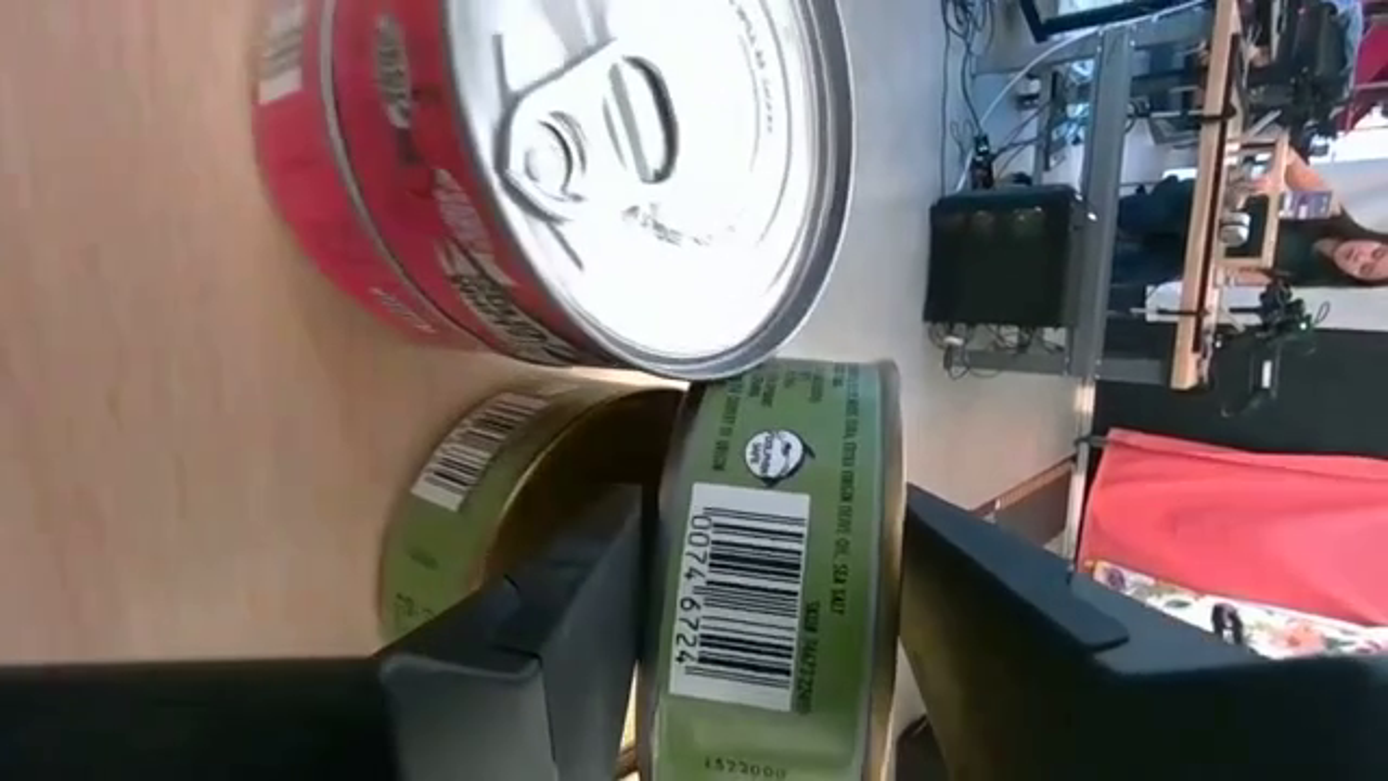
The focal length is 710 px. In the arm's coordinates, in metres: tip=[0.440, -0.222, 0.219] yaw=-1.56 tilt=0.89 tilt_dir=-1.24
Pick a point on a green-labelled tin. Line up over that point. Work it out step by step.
Green-labelled tin: at (770, 552)
Going straight down, the gripper lands at: (615, 474)
Offset right in the image: about -0.016 m, ignoring height (the point only appears right of the landing spot because of the viewpoint)
Offset up in the image: about -0.001 m
Image right, in the arm's axes = (cos(yaw), sin(yaw)) = (cos(-1.56), sin(-1.56)) = (0.011, -1.000)
Image up, in the arm's axes = (-sin(yaw), cos(yaw)) = (1.000, 0.011)
Move = offset right * image right + offset up * image up = -0.016 * (0.011, -1.000) + (-0.001) * (1.000, 0.011) = (-0.001, 0.016) m
Target = tip + move = (0.440, -0.222) + (-0.001, 0.016) = (0.439, -0.206) m
Distance to move = sqrt((-0.001)^2 + 0.016^2) = 0.016 m
Lined up already (within 0.02 m)? 0.016 < 0.02, so yes
